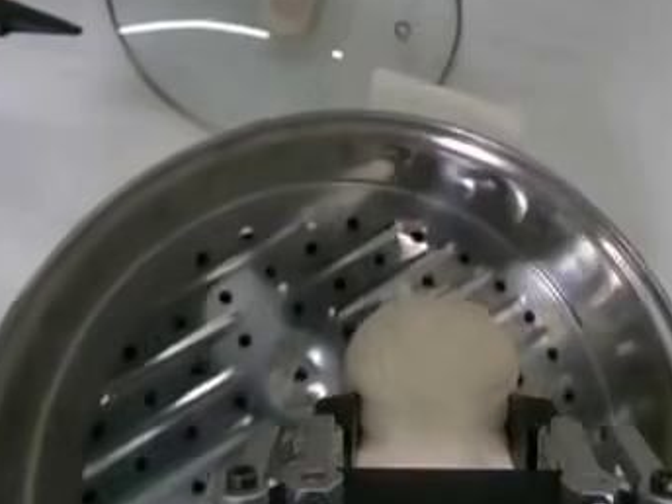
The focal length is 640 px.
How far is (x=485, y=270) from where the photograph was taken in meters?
0.34

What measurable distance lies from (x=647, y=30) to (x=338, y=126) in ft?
1.44

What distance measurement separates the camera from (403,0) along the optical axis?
535 millimetres

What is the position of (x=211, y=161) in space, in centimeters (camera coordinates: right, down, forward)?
(-4.9, -3.7, 26.5)

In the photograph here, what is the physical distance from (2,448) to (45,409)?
0.03 metres

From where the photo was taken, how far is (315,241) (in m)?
0.33

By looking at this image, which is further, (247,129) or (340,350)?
(340,350)

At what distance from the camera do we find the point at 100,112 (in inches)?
19.37

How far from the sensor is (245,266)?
0.32 m

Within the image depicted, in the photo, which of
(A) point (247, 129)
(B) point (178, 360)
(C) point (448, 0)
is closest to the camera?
(A) point (247, 129)

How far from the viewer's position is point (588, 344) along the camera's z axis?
31.4cm

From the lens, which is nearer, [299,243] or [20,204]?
[299,243]

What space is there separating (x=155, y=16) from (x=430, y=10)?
0.725ft

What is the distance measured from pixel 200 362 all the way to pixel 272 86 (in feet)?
0.87

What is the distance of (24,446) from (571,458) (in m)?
0.21

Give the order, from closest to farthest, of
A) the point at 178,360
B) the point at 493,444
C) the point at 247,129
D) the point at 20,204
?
the point at 493,444
the point at 247,129
the point at 178,360
the point at 20,204

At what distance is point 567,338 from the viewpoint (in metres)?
0.32

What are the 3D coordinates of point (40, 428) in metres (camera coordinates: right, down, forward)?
(-0.121, 0.073, 0.275)

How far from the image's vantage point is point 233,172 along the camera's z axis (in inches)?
11.62

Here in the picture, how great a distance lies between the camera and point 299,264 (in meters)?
0.33

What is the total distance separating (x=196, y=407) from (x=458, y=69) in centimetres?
36.0

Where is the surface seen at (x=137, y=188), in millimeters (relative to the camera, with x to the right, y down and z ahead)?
(-74, -24, 250)

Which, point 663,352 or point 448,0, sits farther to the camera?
point 448,0
